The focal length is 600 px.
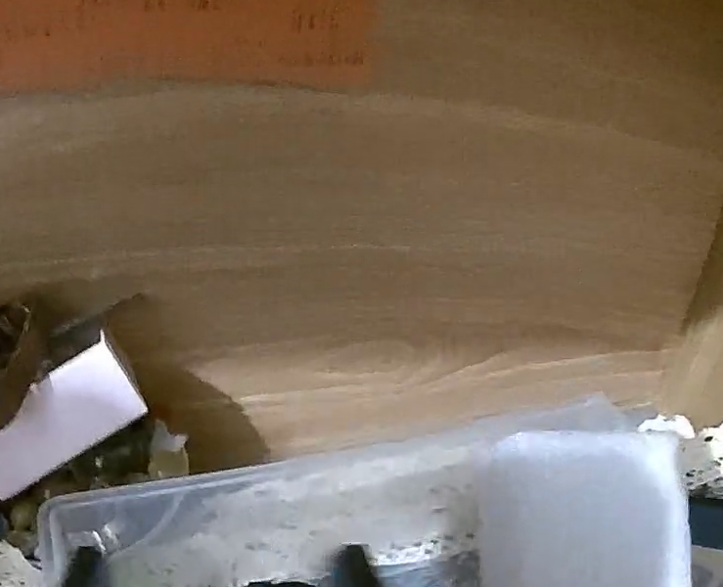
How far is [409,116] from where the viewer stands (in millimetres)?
292

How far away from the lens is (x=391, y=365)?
0.357 metres

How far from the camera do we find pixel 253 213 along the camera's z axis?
282 millimetres

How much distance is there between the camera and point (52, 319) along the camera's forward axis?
8.46 inches

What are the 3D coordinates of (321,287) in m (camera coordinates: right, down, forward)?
(-0.021, -0.003, 0.314)

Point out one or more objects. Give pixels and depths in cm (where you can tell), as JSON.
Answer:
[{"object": "wooden back wall", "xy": [319, 218], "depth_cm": 29.7}, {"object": "clear plastic bin", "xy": [67, 522]}, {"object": "small white box", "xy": [54, 417], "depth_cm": 20.0}, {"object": "foam block", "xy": [583, 554], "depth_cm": 17.0}]

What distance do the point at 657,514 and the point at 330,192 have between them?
0.664ft

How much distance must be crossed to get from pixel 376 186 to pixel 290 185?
45 mm

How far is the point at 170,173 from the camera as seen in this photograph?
257mm

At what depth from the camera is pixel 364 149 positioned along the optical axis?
29.1 cm

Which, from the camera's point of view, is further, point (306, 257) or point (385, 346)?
point (385, 346)

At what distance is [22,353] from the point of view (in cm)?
19.0

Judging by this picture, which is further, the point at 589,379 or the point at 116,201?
the point at 589,379

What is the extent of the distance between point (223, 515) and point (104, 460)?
6.2 centimetres

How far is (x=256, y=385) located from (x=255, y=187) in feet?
0.368

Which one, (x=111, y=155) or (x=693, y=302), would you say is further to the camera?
(x=693, y=302)

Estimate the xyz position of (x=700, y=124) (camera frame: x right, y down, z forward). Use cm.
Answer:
(24.8, -13.1, 37.5)

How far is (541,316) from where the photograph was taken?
391mm
